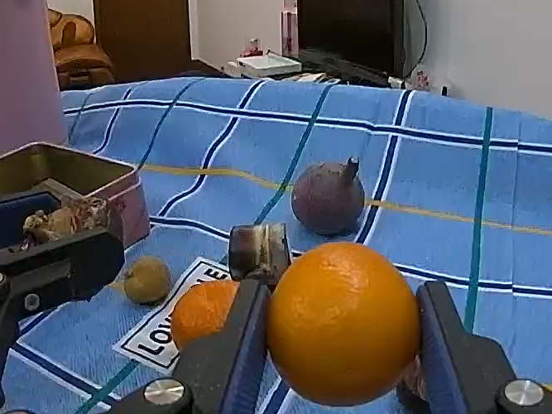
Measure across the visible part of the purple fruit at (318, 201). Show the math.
Physical size ≈ 5.1 cm
Edge pixels: (291, 206), (365, 195)
Size in the image = sqrt((365 - 291)^2 + (206 - 195)^2) = 75 px
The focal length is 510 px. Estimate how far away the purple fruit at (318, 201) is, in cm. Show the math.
Distance = focal length * physical size / size in the image = 510 * 5.1 / 75 = 34.7 cm
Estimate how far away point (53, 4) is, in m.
3.70
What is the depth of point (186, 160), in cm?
44.6
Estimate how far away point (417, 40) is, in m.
1.92
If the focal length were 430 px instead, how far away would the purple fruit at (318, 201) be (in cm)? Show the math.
Distance = focal length * physical size / size in the image = 430 * 5.1 / 75 = 29.2 cm
